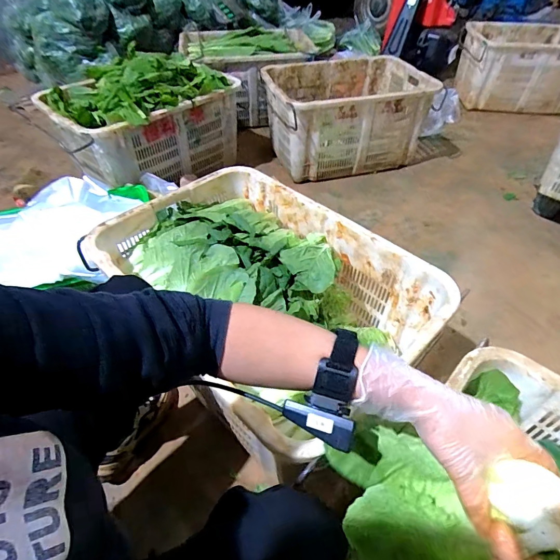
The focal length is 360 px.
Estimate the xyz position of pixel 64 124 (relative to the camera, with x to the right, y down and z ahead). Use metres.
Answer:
(-0.722, -0.520, 1.223)

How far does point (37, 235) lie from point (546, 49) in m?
2.620

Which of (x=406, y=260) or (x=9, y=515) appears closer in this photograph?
(x=9, y=515)

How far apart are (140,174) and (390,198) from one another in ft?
3.323

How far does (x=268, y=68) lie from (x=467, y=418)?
185.0 centimetres

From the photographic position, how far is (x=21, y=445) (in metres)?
0.220

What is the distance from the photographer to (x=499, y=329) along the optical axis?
3.528 feet

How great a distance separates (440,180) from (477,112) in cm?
91.8

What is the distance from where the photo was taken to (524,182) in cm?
167.0

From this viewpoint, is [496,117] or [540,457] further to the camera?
[496,117]

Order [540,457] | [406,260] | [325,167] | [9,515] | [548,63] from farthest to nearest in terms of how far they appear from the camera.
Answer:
[548,63], [325,167], [406,260], [540,457], [9,515]

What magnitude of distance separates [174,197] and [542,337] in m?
1.107

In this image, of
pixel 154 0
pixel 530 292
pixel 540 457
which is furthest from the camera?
pixel 154 0

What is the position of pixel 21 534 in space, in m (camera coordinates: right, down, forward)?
(-0.150, 0.148, 0.211)

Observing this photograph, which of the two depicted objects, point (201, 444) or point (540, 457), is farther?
point (201, 444)

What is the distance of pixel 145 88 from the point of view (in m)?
1.327

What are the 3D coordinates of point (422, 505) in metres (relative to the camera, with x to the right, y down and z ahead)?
(0.131, 0.208, 0.338)

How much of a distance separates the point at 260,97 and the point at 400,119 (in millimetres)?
734

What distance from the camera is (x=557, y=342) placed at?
104.9 cm

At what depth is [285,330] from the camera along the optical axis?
33.1 cm

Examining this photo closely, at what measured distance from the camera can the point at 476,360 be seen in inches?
22.88

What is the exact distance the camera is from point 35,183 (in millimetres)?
1277

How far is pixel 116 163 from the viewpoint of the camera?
1262 millimetres
